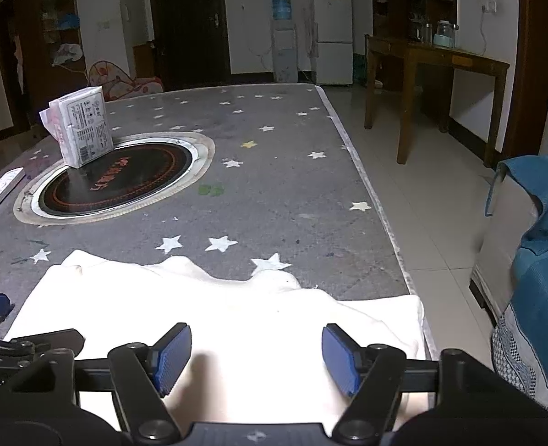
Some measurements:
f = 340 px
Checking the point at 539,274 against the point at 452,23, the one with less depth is the point at 539,274.
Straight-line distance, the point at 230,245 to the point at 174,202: 108 millimetres.
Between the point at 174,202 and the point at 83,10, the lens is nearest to the point at 174,202.
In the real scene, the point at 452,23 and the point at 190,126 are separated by 2661 millimetres, point to point.
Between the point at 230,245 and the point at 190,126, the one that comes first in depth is the point at 230,245.
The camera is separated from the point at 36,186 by 443 millimetres.
